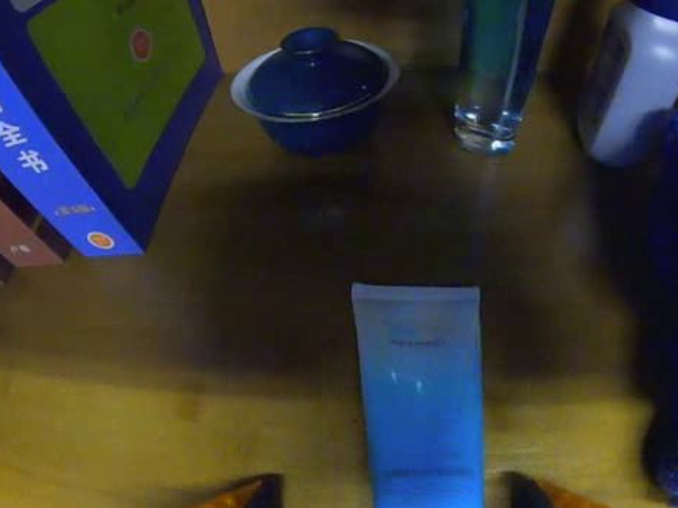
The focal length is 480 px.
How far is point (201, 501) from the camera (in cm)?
14.5
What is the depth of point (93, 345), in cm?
17.4
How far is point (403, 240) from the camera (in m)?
0.201
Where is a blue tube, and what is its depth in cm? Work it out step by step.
Pixel: (421, 322)
Opposite edges: (368, 443), (482, 438)
Size in the image = √((482 - 368)² + (443 - 438)²) = 114 px
Real size ≈ 3.5 cm
Distance = focal length × real size / size in the image = 480 × 3.5 / 114 = 14.7 cm
